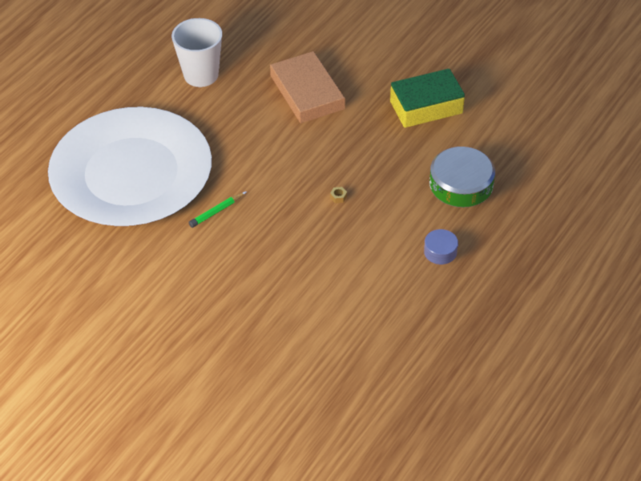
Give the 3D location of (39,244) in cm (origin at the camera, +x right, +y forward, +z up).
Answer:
(-36.3, 171.5, -0.6)

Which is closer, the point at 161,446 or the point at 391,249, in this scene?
the point at 161,446

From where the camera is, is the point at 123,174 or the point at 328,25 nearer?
the point at 123,174

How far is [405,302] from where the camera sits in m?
1.65

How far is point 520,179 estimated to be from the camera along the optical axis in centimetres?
177.9

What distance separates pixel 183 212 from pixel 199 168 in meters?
0.07

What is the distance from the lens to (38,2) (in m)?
2.03

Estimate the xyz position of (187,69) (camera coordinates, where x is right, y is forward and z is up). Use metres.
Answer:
(-0.189, 1.876, 0.242)

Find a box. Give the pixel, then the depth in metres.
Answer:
(307,86), 1.866 metres

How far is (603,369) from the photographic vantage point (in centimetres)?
158.2

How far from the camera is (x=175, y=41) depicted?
6.124 ft

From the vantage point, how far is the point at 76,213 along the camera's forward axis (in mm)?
1726

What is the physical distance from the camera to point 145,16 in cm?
200.2

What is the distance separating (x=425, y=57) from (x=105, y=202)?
52.1 centimetres

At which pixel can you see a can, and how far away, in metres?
[461, 176], 1.736 metres

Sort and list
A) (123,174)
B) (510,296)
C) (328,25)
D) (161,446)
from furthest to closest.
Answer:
1. (328,25)
2. (123,174)
3. (510,296)
4. (161,446)

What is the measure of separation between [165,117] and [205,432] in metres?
0.51

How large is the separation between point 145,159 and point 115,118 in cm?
8.3

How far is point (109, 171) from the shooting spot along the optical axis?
1791 mm
